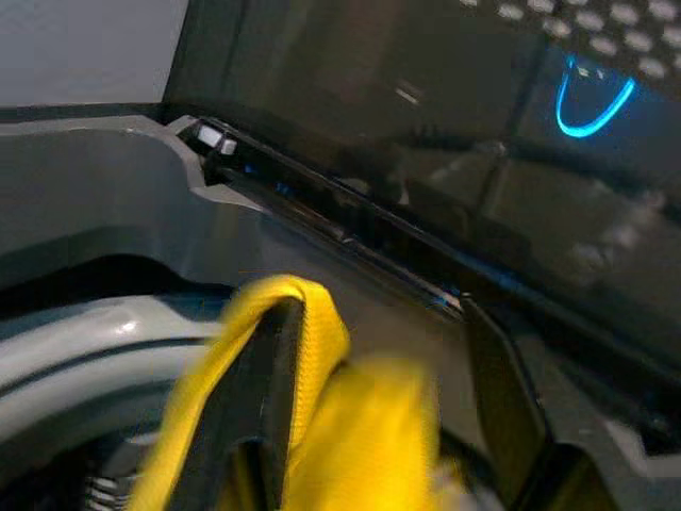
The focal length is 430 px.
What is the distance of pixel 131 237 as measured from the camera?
27.9cm

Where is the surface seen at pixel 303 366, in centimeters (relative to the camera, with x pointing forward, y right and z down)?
(10.8, -0.9, 2.9)

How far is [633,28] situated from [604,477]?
210 millimetres

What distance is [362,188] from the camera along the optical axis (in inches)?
10.43

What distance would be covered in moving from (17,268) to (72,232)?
1.41 inches

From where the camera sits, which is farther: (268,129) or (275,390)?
(268,129)

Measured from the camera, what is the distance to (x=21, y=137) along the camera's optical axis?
8.66 inches

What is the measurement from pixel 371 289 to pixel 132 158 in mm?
159

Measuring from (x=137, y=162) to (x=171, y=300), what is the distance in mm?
104

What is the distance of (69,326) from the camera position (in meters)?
0.28

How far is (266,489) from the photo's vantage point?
70 millimetres

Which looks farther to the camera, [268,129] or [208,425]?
[268,129]

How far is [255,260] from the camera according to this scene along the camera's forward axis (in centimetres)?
26.1

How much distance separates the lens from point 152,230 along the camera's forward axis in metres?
0.27

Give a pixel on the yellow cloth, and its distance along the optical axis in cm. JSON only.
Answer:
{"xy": [362, 426], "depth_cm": 12.2}

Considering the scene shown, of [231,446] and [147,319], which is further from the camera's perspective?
[147,319]

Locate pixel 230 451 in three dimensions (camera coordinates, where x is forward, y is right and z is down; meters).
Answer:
(0.063, -0.016, 0.029)

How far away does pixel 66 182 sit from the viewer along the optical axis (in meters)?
0.24
